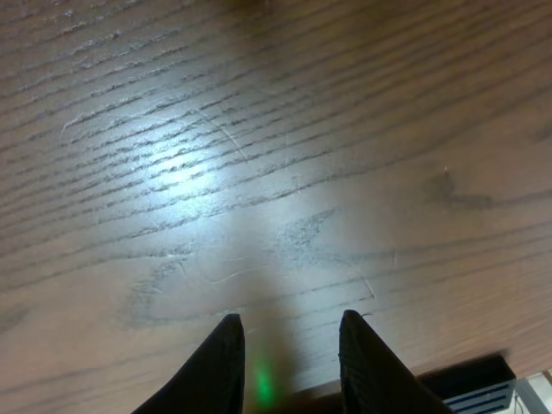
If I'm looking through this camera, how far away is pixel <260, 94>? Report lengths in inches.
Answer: Depth: 5.5 in.
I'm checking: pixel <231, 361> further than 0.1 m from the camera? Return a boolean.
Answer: false
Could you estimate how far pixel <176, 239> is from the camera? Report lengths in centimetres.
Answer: That's 17.5 cm.
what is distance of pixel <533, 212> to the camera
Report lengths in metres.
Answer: Looks like 0.199 m.
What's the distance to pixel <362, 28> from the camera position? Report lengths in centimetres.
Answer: Depth: 12.9 cm.
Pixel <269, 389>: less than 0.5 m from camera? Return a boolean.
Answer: true
